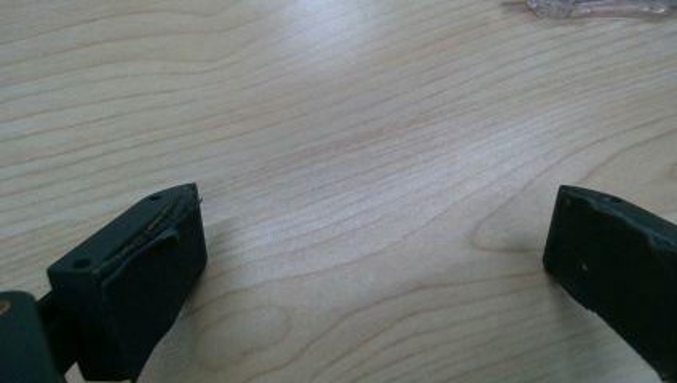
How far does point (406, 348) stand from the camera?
0.09 meters

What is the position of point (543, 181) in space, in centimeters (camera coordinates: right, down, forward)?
(6.3, -0.3, 10.5)

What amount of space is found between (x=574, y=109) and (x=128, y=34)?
16.5 cm

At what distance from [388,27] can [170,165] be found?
0.09 meters

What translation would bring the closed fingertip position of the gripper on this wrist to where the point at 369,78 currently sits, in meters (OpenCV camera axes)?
(0.001, -0.047, 0.009)

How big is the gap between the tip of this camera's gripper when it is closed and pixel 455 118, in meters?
0.04

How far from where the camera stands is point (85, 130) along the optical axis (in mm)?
115

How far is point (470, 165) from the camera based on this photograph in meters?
0.11

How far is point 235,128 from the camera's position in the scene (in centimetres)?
11.4

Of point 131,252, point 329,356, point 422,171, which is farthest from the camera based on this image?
point 422,171

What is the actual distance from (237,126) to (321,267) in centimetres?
5.5

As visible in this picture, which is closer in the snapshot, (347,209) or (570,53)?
(347,209)

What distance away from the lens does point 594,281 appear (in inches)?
2.69

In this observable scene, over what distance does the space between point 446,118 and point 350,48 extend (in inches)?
1.76

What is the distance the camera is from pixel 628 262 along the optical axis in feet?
0.20

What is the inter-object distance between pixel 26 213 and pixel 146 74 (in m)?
0.06

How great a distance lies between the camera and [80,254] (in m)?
0.06

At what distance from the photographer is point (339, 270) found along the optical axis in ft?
0.31

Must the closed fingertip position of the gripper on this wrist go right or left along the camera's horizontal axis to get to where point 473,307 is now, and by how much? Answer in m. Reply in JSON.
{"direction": "right", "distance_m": 0.026}

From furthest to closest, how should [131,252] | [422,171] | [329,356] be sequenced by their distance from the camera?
1. [422,171]
2. [329,356]
3. [131,252]

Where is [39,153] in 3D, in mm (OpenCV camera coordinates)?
(-97, -12, 111)

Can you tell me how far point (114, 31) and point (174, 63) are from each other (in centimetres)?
3.2

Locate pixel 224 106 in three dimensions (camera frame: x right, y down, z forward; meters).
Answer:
(-0.039, -0.029, 0.118)

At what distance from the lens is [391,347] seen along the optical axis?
0.285 ft

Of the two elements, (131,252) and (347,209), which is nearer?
(131,252)

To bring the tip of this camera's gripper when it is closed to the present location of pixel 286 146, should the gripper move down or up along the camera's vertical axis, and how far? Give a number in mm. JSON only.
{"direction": "up", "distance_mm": 22}

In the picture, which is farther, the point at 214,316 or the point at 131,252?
the point at 214,316
